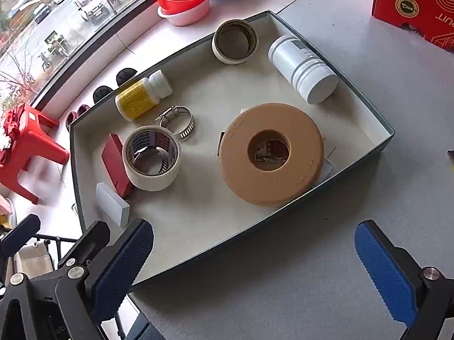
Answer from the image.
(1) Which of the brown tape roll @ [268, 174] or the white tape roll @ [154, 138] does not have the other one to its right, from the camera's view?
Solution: the brown tape roll
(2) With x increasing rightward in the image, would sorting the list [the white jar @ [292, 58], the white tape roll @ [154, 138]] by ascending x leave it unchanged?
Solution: no
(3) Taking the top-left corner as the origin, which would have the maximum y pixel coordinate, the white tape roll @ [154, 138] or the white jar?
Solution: the white tape roll
